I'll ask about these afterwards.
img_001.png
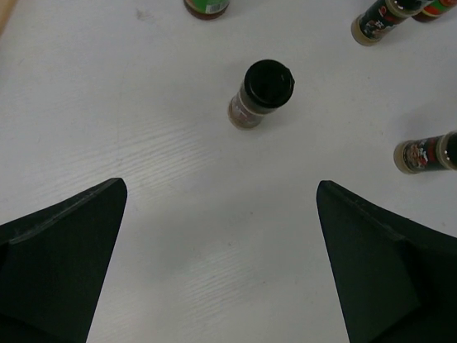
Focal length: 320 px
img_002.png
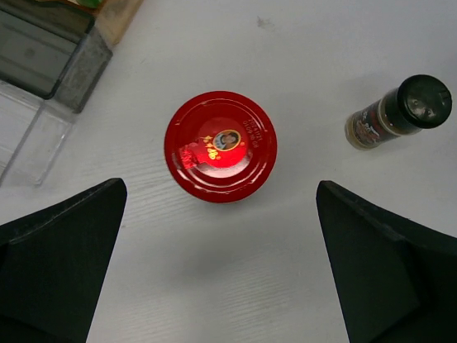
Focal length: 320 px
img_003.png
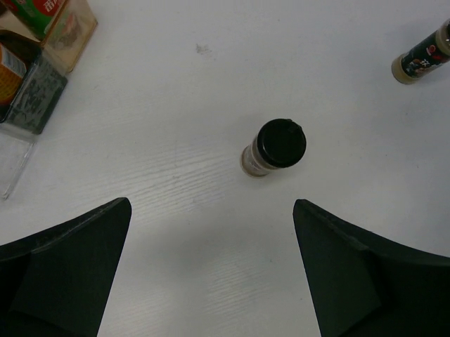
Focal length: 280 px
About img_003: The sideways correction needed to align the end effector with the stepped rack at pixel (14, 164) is 21 centimeters left.
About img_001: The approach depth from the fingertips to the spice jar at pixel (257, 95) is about 11 centimeters.
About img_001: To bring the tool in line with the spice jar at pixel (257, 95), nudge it right.
